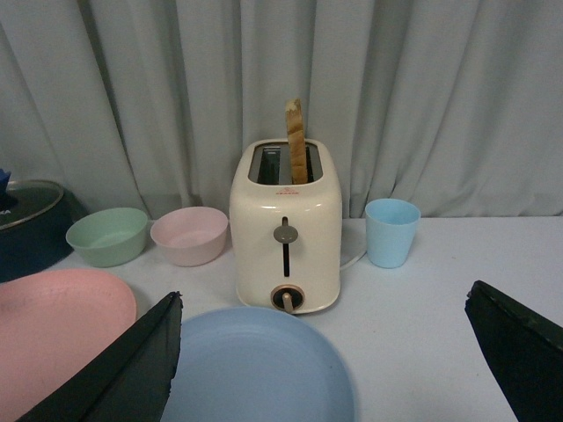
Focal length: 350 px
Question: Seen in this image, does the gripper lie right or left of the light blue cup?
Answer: left

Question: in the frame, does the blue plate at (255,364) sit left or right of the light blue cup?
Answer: left

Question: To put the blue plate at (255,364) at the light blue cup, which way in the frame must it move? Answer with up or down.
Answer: up

